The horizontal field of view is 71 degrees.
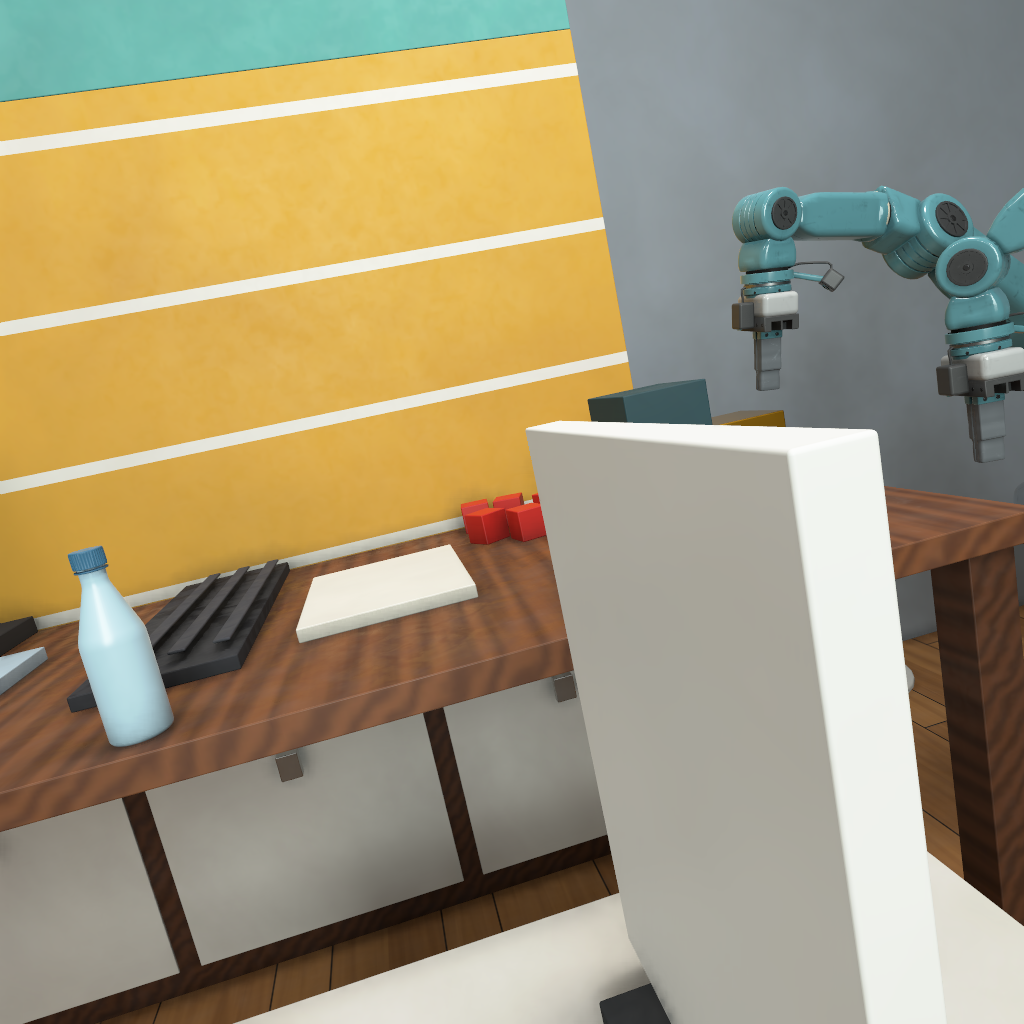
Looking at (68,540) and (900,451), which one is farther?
(900,451)

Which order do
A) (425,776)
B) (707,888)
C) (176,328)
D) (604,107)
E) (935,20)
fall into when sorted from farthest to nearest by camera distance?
(935,20), (604,107), (425,776), (176,328), (707,888)

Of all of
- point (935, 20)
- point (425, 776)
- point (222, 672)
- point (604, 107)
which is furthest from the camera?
point (935, 20)

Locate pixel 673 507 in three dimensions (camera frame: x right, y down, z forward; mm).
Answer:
(68, -2, 301)

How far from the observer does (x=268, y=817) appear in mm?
1362

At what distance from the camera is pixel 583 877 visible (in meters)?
1.470

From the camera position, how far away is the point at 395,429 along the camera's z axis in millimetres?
1318

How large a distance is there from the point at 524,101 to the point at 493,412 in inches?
21.91

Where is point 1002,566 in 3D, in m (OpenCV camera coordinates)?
(0.548, 0.061, 0.800)

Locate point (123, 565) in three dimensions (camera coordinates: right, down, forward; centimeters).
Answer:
(-68.2, 9.4, 125.7)

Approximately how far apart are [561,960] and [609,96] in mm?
1876

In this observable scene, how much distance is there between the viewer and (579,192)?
4.353 feet

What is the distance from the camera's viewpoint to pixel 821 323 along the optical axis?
201.0 centimetres

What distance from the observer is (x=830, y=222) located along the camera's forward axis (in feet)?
3.225

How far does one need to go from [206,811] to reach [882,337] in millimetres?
2073

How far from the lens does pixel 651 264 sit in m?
1.892

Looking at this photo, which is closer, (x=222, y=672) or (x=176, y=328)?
(x=222, y=672)

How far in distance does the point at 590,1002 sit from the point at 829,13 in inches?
90.45

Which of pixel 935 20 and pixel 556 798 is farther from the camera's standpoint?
pixel 935 20

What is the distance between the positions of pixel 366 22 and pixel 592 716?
123.2cm

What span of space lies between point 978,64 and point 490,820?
2.373m

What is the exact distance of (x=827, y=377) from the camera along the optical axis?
2035mm

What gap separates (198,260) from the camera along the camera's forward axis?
3.992 ft
